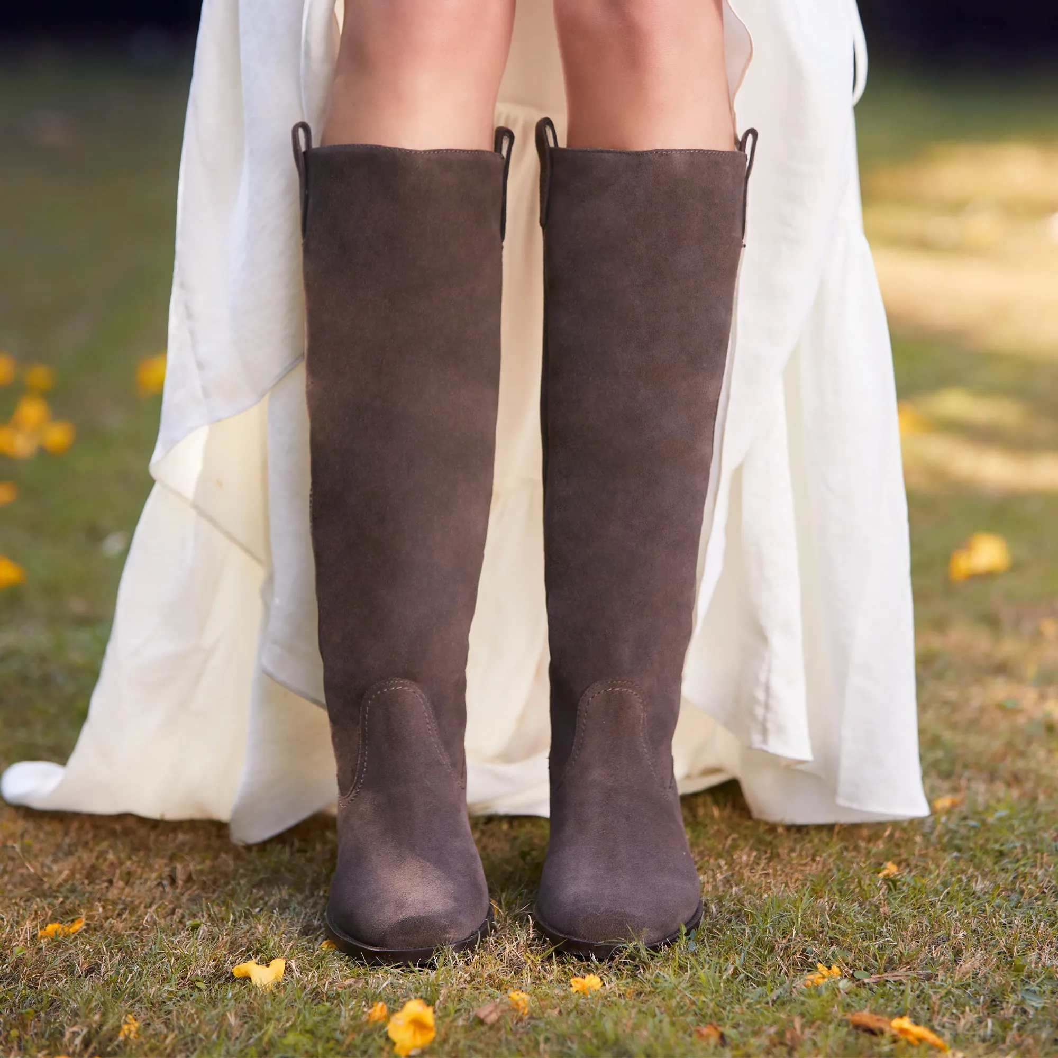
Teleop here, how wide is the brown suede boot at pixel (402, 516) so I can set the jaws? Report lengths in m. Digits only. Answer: 0.097
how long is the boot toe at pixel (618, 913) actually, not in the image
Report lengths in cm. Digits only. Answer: 8.7
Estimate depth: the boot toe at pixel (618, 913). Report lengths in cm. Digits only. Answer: 107.5
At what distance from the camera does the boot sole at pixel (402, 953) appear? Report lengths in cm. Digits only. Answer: 107.0
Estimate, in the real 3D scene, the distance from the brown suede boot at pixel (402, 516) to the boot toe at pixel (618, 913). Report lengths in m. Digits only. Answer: 0.251
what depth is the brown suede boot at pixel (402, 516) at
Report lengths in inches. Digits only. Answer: 43.2
